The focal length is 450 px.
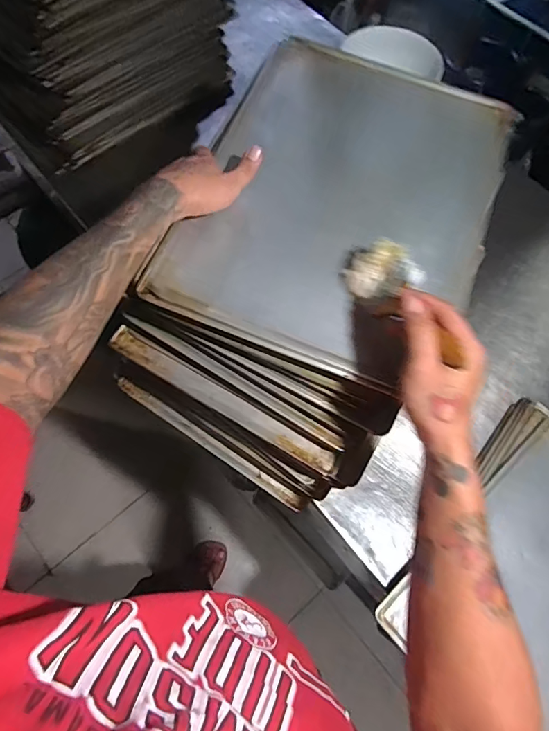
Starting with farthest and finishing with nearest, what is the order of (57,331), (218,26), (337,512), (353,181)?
(218,26) → (337,512) → (353,181) → (57,331)

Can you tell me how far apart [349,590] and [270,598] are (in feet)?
0.849

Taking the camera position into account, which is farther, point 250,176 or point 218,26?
point 218,26

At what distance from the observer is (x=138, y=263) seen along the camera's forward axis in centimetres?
44.4

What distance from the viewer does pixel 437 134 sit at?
1.892ft

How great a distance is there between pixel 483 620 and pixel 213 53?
1159 mm

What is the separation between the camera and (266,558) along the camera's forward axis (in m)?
1.405

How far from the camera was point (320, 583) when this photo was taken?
1.323 m

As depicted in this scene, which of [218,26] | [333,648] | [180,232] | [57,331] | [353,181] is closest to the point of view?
[57,331]

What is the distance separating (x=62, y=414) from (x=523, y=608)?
132.5cm

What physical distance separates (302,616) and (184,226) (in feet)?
4.056

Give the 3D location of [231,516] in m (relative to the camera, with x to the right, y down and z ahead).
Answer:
(-0.141, 0.491, 1.431)

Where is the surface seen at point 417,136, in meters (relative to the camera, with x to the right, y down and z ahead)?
(0.180, -0.290, 0.575)

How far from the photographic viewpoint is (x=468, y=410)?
39.6cm

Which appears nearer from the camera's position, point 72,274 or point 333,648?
point 72,274

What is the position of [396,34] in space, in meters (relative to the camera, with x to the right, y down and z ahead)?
(0.239, -0.659, 0.903)

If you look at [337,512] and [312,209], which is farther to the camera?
[337,512]

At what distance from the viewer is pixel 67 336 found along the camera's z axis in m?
0.367

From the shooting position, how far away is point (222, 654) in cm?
38.2

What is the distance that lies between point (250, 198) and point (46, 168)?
663 mm

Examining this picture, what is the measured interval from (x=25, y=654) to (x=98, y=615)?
0.210 feet

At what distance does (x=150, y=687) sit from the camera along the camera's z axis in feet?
0.964

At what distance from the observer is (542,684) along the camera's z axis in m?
0.644
